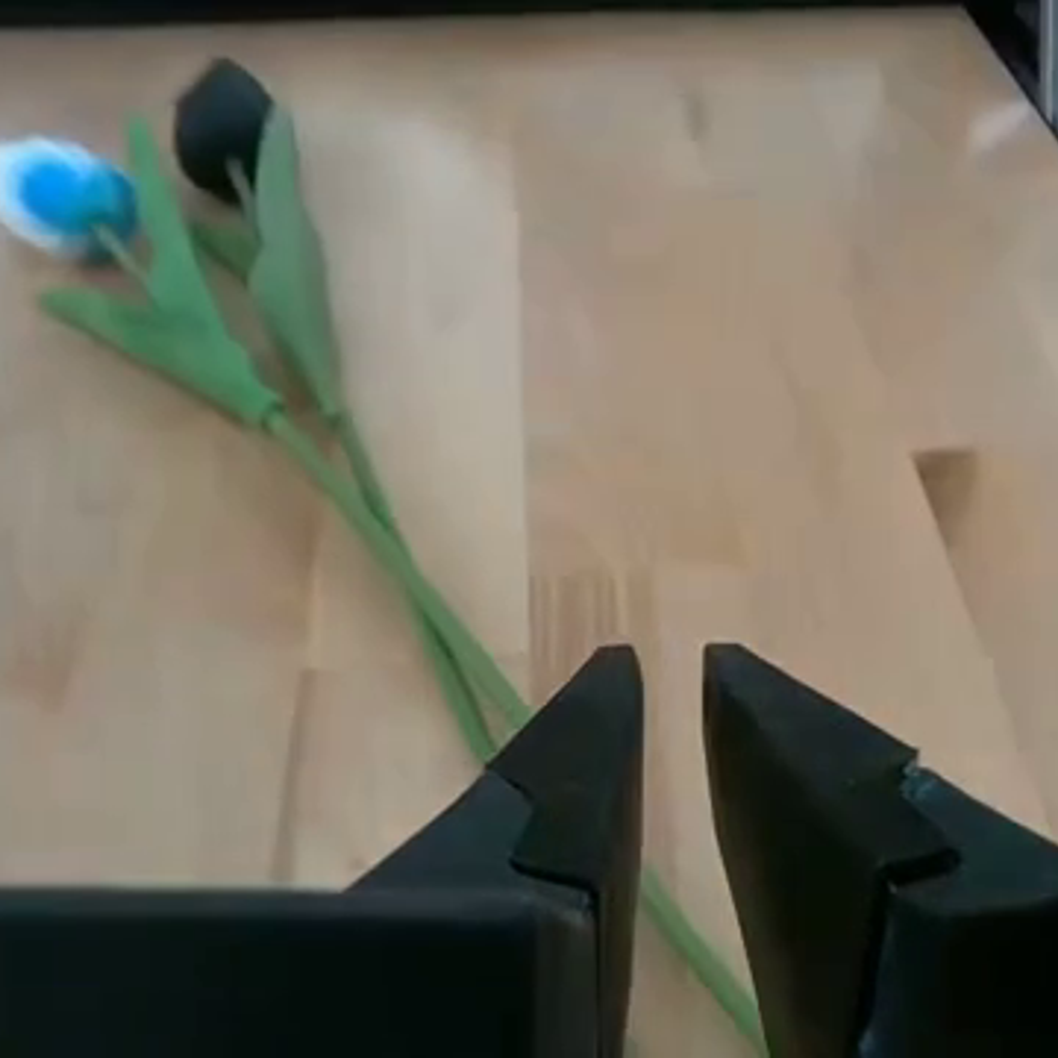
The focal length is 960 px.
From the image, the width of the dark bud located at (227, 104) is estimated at 0.025 m.
